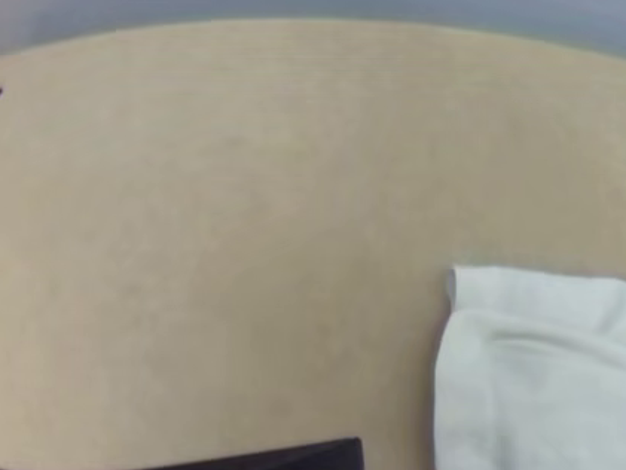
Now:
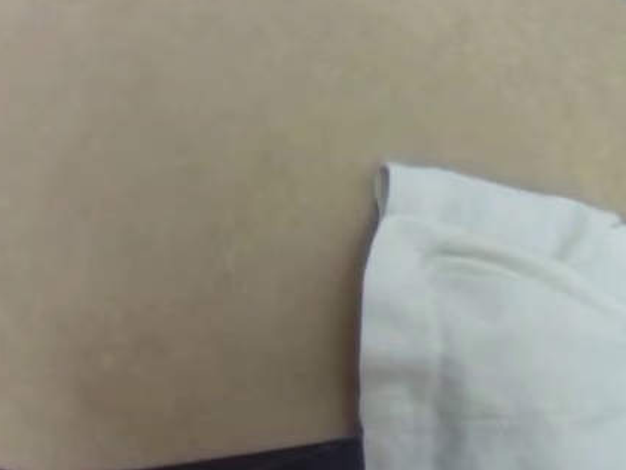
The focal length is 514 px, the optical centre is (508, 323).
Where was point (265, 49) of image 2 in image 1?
[349, 177]
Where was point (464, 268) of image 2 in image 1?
[520, 347]
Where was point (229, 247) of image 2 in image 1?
[334, 339]
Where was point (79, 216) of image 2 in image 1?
[216, 317]
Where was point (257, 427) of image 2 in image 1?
out of view
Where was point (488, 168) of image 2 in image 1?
[542, 259]
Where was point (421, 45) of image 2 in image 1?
[479, 156]
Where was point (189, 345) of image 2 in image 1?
[307, 411]
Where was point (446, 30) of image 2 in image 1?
[500, 138]
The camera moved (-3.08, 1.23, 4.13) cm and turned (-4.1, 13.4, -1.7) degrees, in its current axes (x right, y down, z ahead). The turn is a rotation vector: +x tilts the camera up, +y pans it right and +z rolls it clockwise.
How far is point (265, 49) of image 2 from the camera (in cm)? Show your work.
Match in image 1: (349, 177)
Lens distortion: too large to triangulate
Depth ≈ 14.3 cm
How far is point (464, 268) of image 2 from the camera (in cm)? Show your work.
Match in image 1: (520, 347)
Lens distortion: small
Corrected for the turn = (520, 347) rotated by (4.1, -13.4, 1.7) degrees = (398, 309)
Shift in x = 398 - 464 = -66 px
Pixels from centre = 398 - 508 = -110 px
Depth = (focal length × move right - pixels from centre × move ahead) / shift = (514 × (-3.08) - (-110) × 4.13) / (-66) = (-1583.12 - (-454.3)) / (-66) = -1128.82 / (-66) = 17.1 cm
